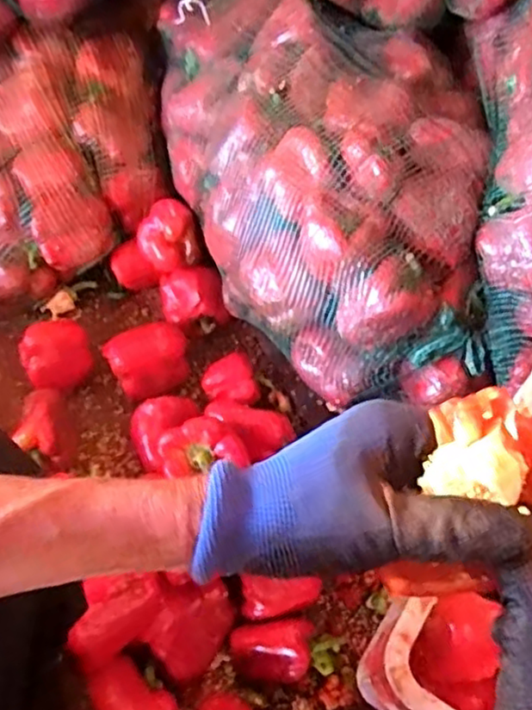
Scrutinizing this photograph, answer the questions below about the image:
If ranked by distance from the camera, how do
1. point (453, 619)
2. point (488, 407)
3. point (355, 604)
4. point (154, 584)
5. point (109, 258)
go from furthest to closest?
point (109, 258) → point (355, 604) → point (154, 584) → point (453, 619) → point (488, 407)

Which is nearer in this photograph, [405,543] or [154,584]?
[405,543]

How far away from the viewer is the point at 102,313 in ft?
3.496

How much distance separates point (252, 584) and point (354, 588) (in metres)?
0.140

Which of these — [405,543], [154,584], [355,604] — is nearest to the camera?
[405,543]

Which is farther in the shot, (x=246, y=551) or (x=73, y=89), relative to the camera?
(x=73, y=89)

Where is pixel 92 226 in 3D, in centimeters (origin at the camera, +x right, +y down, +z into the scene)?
(-24.0, -17.3, 98.7)

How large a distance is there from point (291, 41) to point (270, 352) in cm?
41.8

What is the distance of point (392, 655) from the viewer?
16.53 inches

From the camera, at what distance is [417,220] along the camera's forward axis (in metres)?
0.788

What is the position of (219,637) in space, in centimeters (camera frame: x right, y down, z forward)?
(-5.4, 32.5, 73.3)

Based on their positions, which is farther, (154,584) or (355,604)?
(355,604)

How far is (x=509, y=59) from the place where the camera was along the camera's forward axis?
2.892 feet

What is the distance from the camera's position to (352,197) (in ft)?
2.591

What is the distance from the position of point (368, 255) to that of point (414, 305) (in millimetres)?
75

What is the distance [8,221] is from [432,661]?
0.801m

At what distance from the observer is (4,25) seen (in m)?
1.035

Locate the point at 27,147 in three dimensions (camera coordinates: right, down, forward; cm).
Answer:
(-33.2, -28.2, 101.5)

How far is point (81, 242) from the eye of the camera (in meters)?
0.990

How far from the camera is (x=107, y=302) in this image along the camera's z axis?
1.069 metres

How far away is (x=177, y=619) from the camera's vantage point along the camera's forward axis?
0.723 m

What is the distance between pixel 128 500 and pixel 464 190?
64.0cm

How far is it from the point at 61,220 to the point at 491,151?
563 mm
